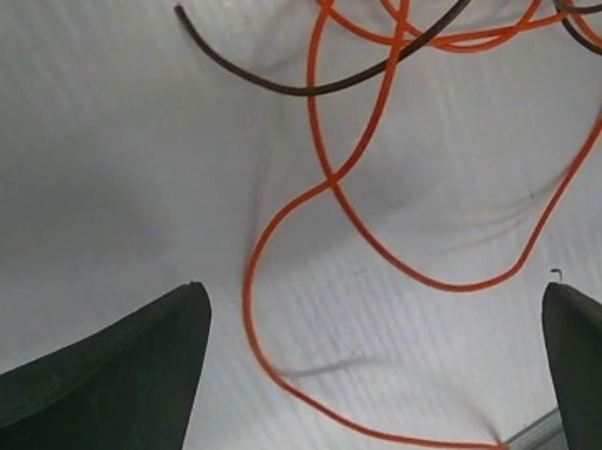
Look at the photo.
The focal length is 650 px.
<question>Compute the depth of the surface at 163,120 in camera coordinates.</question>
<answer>15.1 centimetres.</answer>
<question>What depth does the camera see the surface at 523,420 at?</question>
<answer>22.7 centimetres.</answer>
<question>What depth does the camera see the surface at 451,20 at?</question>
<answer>15.2 centimetres.</answer>
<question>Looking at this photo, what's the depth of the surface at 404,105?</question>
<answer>16.8 centimetres.</answer>
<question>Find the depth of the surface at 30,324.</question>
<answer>15.9 centimetres.</answer>
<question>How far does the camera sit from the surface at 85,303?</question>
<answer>16.1 centimetres.</answer>
